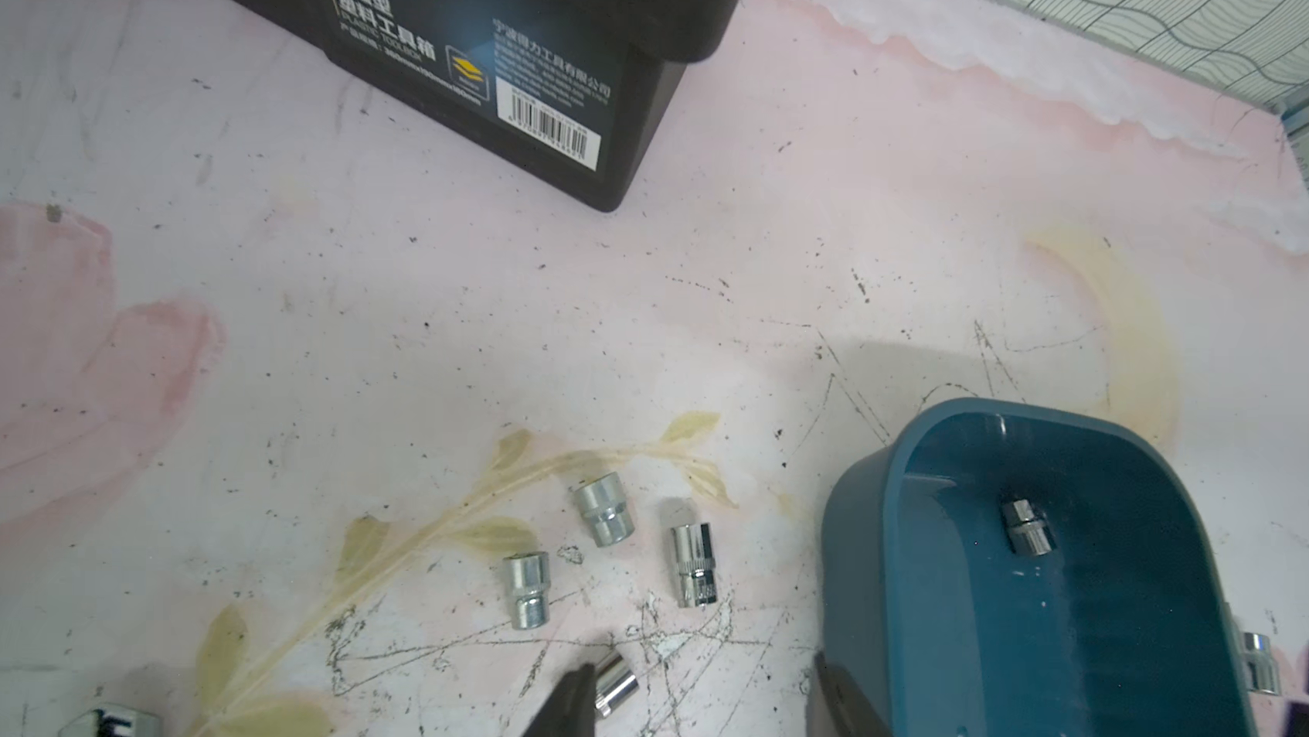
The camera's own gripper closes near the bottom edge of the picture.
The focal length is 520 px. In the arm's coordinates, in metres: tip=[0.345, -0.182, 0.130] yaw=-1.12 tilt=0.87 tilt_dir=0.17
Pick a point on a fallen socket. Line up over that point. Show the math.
Fallen socket: pixel (614, 687)
Spot straight below the gripper: (612, 656)
Gap right in the picture ≈ 0.002 m
Gap up in the picture ≈ -0.010 m
Picture right, in the arm's axes = (cos(yaw), sin(yaw)) = (cos(-1.12), sin(-1.12)) = (0.436, -0.900)
Picture up, in the arm's axes = (-sin(yaw), cos(yaw)) = (0.900, 0.436)
Move = gap right × picture right + gap up × picture up = 0.002 × (0.436, -0.900) + (-0.010) × (0.900, 0.436) = (-0.008, -0.006) m
Goal = tip + move = (0.345, -0.182) + (-0.008, -0.006) = (0.337, -0.188) m
Distance to move = √((-0.008)² + (-0.006)²) = 0.010 m
Already lined up (within 0.02 m)? 0.010 < 0.02, so yes
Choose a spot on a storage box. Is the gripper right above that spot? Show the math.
Storage box: pixel (1056, 674)
Spot straight below the gripper: (612, 656)
Gap right in the picture ≈ 0.214 m
Gap up in the picture ≈ -0.014 m
Picture right, in the arm's axes = (cos(yaw), sin(yaw)) = (cos(-1.12), sin(-1.12)) = (0.436, -0.900)
Picture up, in the arm's axes = (-sin(yaw), cos(yaw)) = (0.900, 0.436)
Move = gap right × picture right + gap up × picture up = 0.214 × (0.436, -0.900) + (-0.014) × (0.900, 0.436) = (0.081, -0.199) m
Goal = tip + move = (0.345, -0.182) + (0.081, -0.199) = (0.426, -0.381) m
Distance to move = √(0.081² + (-0.199)²) = 0.215 m
Lined up (within 0.02 m)? 0.215 ≥ 0.02, so no
